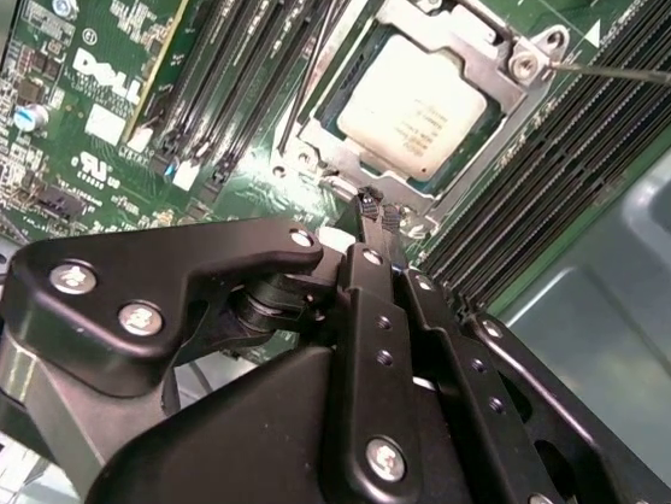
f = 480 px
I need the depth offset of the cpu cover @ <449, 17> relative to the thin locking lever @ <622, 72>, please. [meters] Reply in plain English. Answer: Around 0.025m, I think.
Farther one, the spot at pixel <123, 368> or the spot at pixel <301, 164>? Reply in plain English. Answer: The spot at pixel <301, 164> is further.
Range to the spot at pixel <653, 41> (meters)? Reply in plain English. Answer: That's 0.159m.
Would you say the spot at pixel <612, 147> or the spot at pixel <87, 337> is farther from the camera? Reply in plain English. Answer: The spot at pixel <612, 147>, it's more distant.
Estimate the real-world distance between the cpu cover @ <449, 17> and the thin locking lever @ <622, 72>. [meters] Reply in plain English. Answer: About 0.055m, straight-line.
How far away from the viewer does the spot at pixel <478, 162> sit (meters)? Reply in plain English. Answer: Depth: 0.184m.
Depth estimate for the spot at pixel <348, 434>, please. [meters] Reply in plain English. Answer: 0.066m, roughly.
